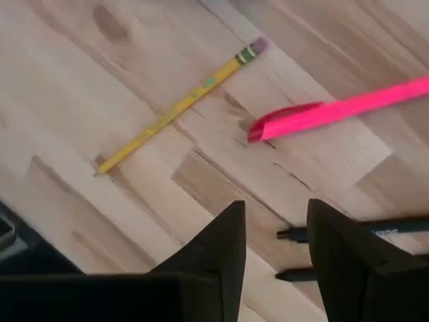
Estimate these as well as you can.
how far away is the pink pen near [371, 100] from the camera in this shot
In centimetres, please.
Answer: About 15.7 cm.
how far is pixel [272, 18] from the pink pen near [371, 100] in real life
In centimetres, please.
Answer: About 7.7 cm.
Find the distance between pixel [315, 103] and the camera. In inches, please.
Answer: About 6.9 in.
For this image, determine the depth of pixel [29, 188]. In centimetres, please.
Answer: About 32.5 cm.
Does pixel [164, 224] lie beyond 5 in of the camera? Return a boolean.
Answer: True
